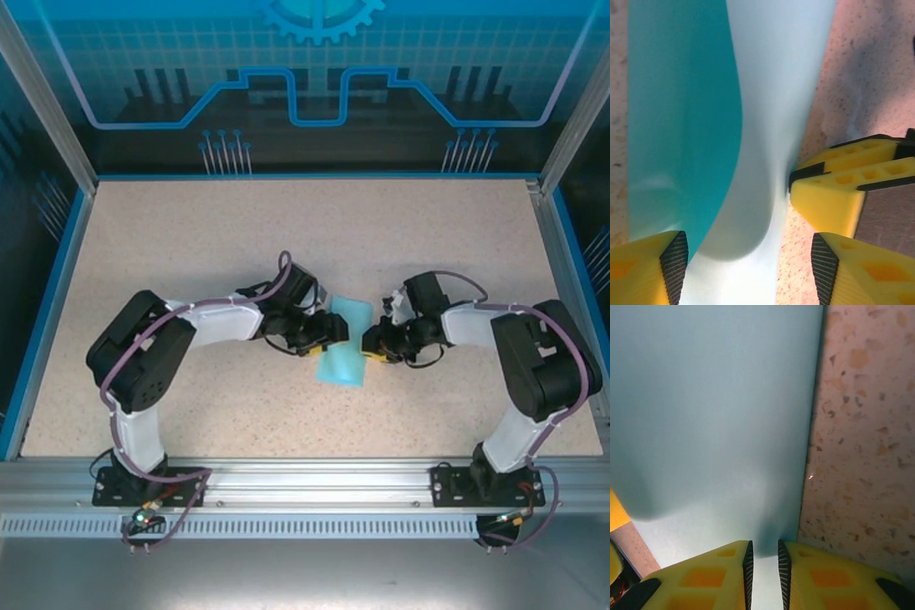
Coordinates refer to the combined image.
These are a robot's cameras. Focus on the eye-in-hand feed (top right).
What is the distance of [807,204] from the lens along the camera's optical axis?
0.13 m

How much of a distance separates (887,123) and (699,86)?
0.20 metres

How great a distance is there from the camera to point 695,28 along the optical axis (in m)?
0.08

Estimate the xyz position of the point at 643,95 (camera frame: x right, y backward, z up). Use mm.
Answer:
(-38, -77, 18)

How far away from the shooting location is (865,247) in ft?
0.25

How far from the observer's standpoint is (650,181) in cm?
8.7

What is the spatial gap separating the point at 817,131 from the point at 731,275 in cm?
9.9

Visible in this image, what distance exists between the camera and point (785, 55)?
116mm

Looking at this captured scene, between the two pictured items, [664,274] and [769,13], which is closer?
[664,274]

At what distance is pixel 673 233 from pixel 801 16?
10.8 cm

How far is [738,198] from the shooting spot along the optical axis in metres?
0.12

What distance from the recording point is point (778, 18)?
0.11m

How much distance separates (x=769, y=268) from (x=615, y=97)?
5.76 inches

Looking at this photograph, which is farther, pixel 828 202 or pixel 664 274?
pixel 828 202

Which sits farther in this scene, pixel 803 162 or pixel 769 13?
pixel 803 162

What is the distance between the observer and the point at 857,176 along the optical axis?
0.402 ft

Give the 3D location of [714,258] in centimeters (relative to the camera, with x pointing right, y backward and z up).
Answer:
(-2.5, -12.6, -5.5)
